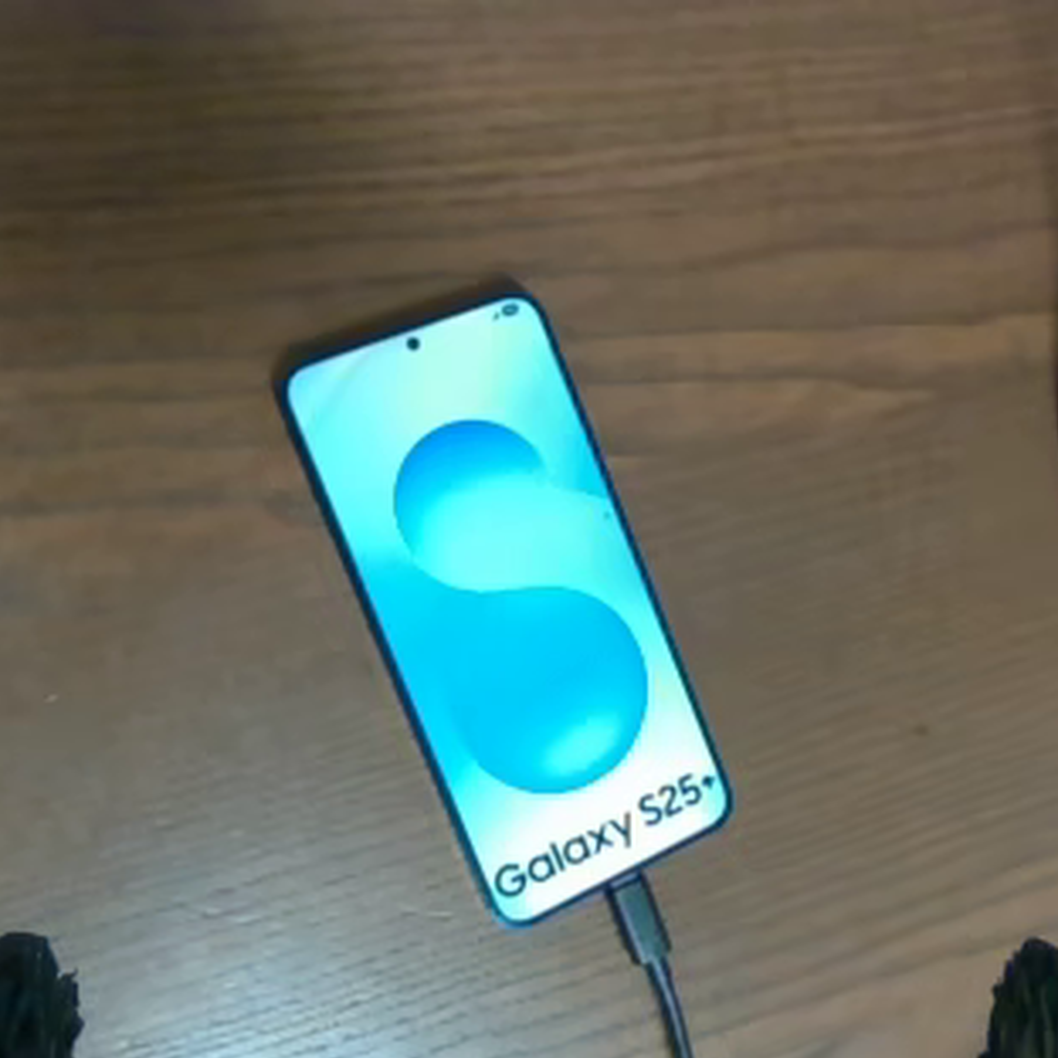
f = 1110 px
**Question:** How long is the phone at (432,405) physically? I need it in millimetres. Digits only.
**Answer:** 157

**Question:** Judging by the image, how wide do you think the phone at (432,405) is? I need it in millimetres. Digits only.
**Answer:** 74

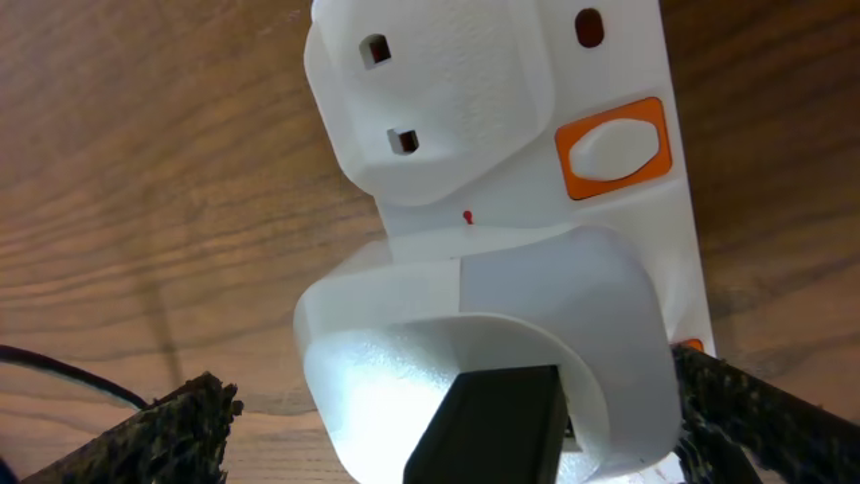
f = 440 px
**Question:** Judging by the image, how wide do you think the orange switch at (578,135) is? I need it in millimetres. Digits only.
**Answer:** 21

